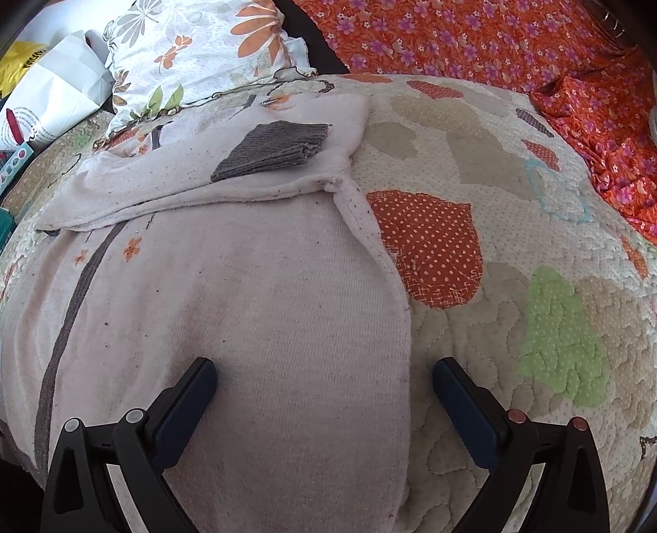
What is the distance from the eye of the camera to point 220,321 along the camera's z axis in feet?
0.379

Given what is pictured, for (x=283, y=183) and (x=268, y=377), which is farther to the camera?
(x=283, y=183)

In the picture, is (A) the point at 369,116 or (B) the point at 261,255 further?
(A) the point at 369,116

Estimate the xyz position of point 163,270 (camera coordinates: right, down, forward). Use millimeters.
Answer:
(-99, 1, 137)

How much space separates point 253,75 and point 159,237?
358mm

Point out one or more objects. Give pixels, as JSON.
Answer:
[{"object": "gray ribbed cuff", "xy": [273, 149]}]

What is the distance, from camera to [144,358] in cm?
10.3

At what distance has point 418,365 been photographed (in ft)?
0.339

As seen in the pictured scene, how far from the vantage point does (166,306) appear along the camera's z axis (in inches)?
4.77

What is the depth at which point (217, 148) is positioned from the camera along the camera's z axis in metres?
0.194

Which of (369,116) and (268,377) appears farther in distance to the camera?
(369,116)

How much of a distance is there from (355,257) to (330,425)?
0.081 metres

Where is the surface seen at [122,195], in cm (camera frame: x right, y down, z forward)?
(-19.2, -7.1, 18.5)

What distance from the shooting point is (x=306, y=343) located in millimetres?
108

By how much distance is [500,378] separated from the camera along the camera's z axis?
0.310ft

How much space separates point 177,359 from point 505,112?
1.523ft

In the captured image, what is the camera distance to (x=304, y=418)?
0.091 m

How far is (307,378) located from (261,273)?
58mm
